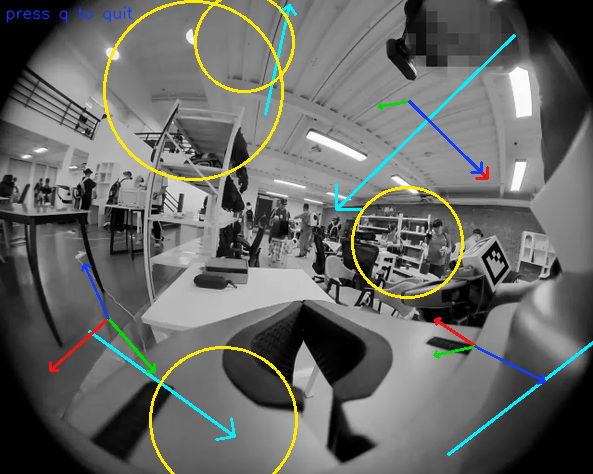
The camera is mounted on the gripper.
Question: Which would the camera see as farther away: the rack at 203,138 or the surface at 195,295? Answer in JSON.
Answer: {"result": "rack at 203,138"}

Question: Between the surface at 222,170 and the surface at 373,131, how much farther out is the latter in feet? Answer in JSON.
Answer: {"result_ft": 3.4}

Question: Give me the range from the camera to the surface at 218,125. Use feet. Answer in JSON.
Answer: {"result_ft": 3.0}

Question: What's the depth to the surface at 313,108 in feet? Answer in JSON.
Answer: {"result_ft": 5.3}

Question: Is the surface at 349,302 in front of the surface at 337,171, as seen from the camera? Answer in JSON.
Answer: {"result": true}

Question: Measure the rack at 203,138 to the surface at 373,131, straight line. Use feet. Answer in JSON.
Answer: {"result_ft": 8.6}

